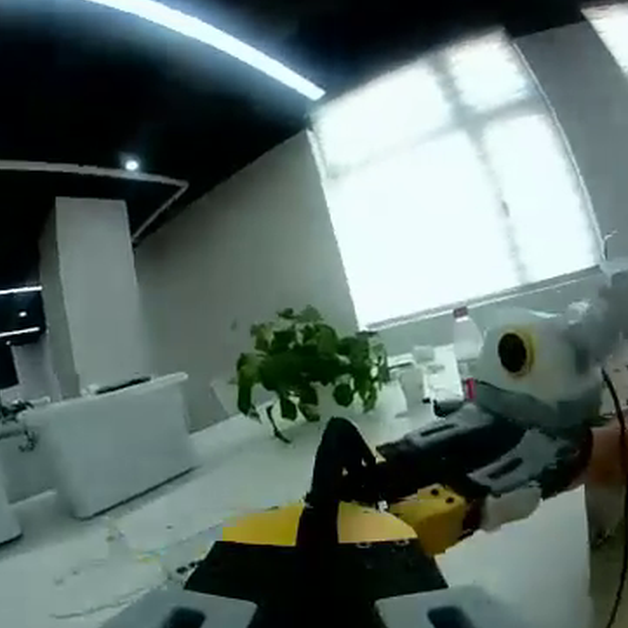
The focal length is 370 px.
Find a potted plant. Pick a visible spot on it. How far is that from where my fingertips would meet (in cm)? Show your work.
Where the fingertips would meet: pixel (312, 466), depth ~ 12.4 cm
Potted plant: pixel (307, 366), depth ~ 90.6 cm
Ahead = object depth - fingertip depth = 90.6 - 12.4 = 78.2 cm
Right of the fingertips ~ -2.8 cm
Down from the fingertips ~ 5.3 cm
Distance = sqrt(ahead**2 + right**2 + down**2) = sqrt(78.2**2 + (-2.8)**2 + 5.3**2) = 78.4 cm
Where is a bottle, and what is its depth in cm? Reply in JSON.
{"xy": [460, 329], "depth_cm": 68.4}
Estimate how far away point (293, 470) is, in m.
0.696
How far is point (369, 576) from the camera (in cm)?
6.1
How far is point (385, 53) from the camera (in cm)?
229.1
